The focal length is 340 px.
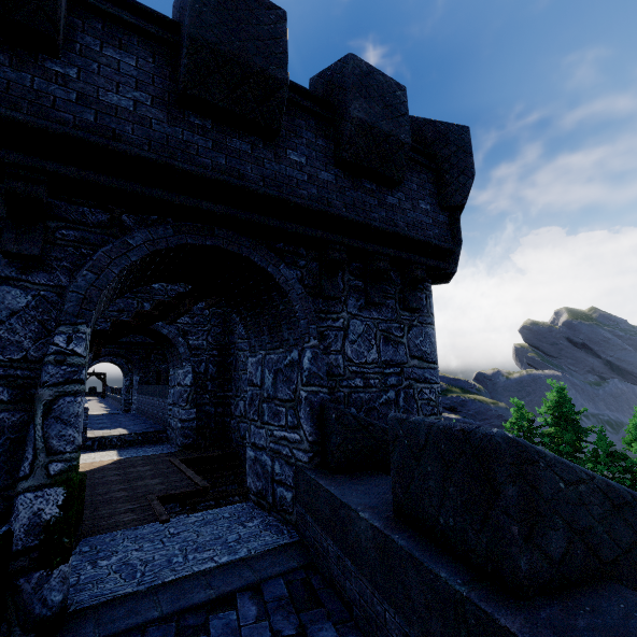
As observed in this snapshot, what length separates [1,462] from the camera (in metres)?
3.27

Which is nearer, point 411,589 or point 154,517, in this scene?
point 411,589

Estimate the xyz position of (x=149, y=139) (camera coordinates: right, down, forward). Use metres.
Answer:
(-2.03, -2.14, 4.10)

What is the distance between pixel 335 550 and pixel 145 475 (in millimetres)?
6611

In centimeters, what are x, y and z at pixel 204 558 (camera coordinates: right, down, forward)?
(-146, 309, 436)

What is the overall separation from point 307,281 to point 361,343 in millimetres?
1479

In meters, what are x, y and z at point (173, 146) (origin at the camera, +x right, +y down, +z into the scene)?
(-1.79, -2.13, 4.25)

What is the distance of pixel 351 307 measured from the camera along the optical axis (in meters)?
6.11

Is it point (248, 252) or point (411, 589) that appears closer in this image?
point (411, 589)

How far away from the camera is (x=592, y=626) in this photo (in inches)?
68.9

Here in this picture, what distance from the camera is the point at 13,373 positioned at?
3.43 meters

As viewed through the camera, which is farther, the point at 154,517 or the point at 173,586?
the point at 154,517

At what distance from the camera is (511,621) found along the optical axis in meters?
1.79

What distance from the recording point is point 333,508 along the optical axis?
151 inches

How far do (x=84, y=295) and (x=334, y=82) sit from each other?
522 cm

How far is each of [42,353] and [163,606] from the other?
9.56ft

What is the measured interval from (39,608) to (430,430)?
393cm

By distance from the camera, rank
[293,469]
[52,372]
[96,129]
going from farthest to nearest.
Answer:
[293,469], [96,129], [52,372]

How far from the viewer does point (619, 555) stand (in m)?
2.24

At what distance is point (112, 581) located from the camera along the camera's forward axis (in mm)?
3890

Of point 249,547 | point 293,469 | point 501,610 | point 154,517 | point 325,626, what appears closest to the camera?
point 501,610

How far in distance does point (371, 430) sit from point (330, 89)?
18.7ft

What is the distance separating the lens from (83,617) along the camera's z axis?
3333 mm
